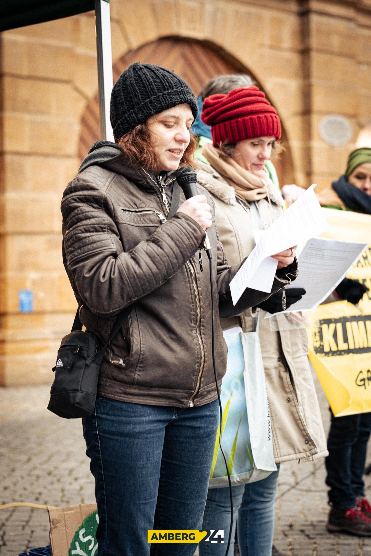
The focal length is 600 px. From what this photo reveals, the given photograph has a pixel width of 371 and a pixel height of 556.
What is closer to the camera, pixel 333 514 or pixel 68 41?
pixel 333 514

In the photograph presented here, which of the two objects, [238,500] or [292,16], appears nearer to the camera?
[238,500]

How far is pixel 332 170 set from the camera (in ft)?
29.0

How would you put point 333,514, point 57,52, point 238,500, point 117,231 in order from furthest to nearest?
1. point 57,52
2. point 333,514
3. point 238,500
4. point 117,231

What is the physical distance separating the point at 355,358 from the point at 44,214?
4.75m

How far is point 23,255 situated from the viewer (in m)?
6.99

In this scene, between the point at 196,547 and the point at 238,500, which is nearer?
the point at 196,547

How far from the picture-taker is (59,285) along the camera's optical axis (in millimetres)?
7133

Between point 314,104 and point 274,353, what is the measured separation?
6940 mm

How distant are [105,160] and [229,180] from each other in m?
0.88

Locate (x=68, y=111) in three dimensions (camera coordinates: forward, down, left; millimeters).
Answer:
(7152, -1984, 1386)

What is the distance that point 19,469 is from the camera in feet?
14.4

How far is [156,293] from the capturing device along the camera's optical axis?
5.90ft

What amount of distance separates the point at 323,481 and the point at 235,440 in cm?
222

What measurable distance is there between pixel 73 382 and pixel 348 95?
8.36 meters

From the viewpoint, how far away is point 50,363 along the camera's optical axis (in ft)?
22.9

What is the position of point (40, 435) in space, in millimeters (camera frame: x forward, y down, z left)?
(5219, 1364, 1260)

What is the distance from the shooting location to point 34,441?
5.04m

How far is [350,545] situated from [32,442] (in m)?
2.82

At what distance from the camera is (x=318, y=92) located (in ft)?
28.6

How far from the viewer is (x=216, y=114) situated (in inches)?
104

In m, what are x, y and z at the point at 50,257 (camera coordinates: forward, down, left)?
(7.09, -0.24, 1.59)

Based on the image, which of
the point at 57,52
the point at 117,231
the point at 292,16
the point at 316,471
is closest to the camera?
the point at 117,231
